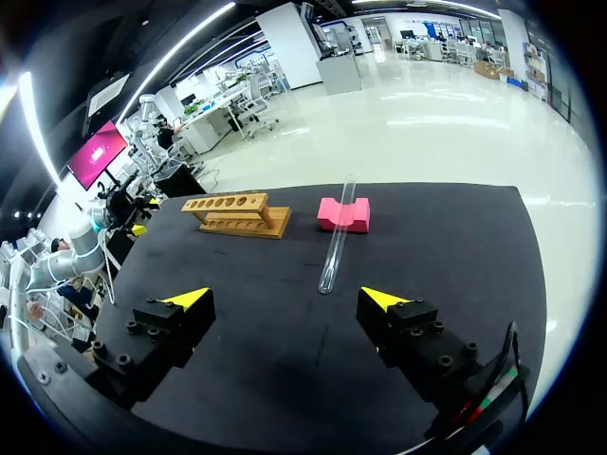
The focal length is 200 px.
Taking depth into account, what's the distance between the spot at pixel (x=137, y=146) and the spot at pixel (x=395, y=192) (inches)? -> The direct distance between the spot at pixel (x=137, y=146) and the spot at pixel (x=395, y=192) works out to 126.8 inches.
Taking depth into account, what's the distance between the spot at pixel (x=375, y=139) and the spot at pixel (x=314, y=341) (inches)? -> The direct distance between the spot at pixel (x=375, y=139) and the spot at pixel (x=314, y=341) works out to 81.7 inches.
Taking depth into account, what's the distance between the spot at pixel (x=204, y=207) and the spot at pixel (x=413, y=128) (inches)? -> The direct distance between the spot at pixel (x=204, y=207) and the spot at pixel (x=413, y=128) works out to 89.8 inches.
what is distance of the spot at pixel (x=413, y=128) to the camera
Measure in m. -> The estimated depth of the spot at pixel (x=413, y=128) from the camera is 1.745 metres.
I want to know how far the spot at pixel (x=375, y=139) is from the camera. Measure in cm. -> Measured from the camera, the spot at pixel (x=375, y=139) is 183.9 centimetres away.
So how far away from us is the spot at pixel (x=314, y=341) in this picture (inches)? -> The depth of the spot at pixel (x=314, y=341) is 9.1 inches.
